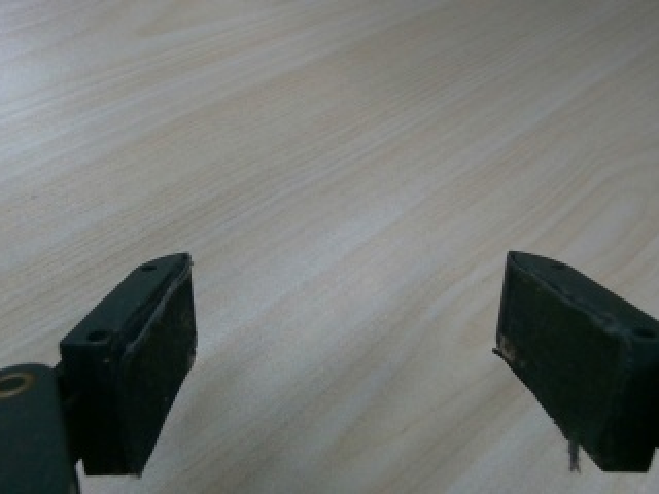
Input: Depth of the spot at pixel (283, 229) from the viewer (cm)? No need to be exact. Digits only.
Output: 15
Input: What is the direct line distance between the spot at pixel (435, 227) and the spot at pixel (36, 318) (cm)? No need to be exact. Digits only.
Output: 12
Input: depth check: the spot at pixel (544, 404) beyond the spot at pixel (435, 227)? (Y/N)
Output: N.
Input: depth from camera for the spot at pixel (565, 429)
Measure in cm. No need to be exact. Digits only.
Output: 8
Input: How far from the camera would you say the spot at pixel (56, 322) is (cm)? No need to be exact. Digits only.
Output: 12
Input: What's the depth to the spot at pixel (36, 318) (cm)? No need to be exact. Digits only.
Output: 12
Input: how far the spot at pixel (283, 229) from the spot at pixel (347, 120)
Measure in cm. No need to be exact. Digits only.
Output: 6
